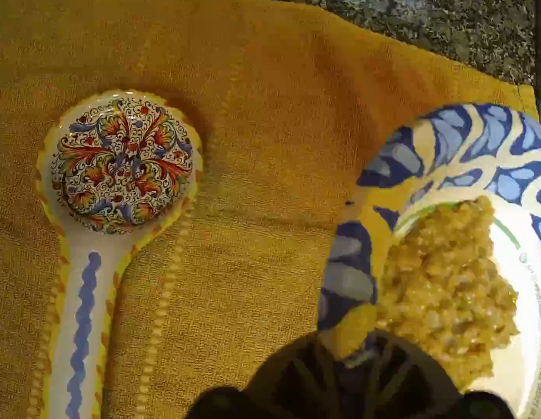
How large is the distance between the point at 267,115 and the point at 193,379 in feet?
0.65

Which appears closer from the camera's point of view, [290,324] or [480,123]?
[480,123]

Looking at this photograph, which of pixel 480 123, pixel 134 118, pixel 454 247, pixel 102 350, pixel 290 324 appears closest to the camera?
pixel 480 123

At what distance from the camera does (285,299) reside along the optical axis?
261 mm

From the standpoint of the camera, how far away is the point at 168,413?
0.24 meters

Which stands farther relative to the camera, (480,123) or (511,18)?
(511,18)

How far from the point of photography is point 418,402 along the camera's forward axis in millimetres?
77

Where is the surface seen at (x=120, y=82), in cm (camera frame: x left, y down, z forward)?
(11.6, -9.7, 30.0)

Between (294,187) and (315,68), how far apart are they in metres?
0.11

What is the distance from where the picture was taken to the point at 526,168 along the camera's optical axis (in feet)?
0.51

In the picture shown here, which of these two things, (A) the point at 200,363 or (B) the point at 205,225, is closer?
(A) the point at 200,363

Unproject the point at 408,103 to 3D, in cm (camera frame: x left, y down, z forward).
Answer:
(-11.6, -9.3, 31.0)

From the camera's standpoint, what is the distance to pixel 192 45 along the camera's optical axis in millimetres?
313

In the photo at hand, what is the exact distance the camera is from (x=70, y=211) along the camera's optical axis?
0.843 feet

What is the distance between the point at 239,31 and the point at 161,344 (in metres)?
0.25

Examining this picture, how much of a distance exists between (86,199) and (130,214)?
0.107 ft

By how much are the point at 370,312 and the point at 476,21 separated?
38.7 cm

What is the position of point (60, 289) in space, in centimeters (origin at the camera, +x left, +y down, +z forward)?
(13.0, 4.8, 23.8)

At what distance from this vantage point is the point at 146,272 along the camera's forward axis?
0.26 m

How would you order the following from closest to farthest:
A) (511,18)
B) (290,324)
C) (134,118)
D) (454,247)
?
(454,247)
(290,324)
(134,118)
(511,18)

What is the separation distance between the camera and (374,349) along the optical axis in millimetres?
98

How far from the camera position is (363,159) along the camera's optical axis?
29.3 centimetres

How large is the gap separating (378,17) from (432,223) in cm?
26.4
